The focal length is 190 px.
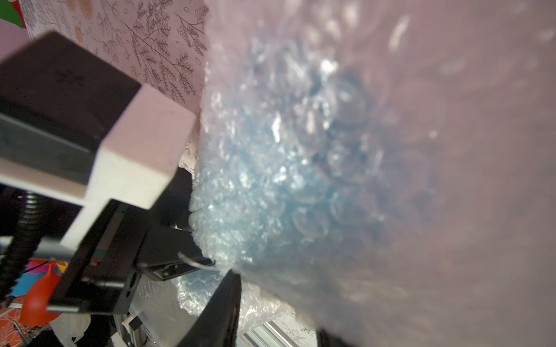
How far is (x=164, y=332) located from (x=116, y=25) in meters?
0.63

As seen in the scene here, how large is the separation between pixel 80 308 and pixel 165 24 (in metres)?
0.21

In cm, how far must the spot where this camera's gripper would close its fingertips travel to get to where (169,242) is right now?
6.5

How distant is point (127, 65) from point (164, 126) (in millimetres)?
240

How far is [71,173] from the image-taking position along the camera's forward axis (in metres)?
0.06

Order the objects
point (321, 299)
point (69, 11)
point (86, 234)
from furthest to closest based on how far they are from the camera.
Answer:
point (69, 11)
point (86, 234)
point (321, 299)

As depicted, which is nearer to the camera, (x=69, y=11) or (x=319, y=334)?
(x=319, y=334)

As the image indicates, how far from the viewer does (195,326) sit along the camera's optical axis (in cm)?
6.3

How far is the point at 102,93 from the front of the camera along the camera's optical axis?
0.191ft

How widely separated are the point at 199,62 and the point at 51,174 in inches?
5.62

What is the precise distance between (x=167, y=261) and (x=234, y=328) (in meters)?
0.05

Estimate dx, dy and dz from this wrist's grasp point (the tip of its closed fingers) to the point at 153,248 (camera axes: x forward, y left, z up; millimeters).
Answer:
(13, 68, 10)

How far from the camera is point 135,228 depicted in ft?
0.36

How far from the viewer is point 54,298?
0.290ft

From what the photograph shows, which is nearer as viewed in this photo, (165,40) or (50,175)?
(50,175)

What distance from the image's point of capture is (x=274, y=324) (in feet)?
0.78

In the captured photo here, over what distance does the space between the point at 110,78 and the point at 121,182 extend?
1.22 inches

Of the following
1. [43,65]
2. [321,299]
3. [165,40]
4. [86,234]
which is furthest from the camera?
[165,40]

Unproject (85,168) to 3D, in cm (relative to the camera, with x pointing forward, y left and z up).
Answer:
(6.1, 5.9, 0.1)

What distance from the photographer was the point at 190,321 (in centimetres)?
38.2

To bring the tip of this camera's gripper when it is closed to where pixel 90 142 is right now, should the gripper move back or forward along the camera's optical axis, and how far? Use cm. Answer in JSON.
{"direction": "back", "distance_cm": 4.0}

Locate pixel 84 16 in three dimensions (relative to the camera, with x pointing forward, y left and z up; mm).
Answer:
(248, 243, 183)

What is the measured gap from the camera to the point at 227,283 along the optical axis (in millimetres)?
82

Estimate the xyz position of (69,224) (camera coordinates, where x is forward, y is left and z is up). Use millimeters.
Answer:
(107, 113, -28)

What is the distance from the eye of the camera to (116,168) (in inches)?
2.40

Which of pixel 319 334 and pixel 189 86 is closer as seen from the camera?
pixel 319 334

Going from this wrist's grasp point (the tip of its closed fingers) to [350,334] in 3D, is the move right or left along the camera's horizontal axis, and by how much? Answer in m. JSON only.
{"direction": "right", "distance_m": 0.023}
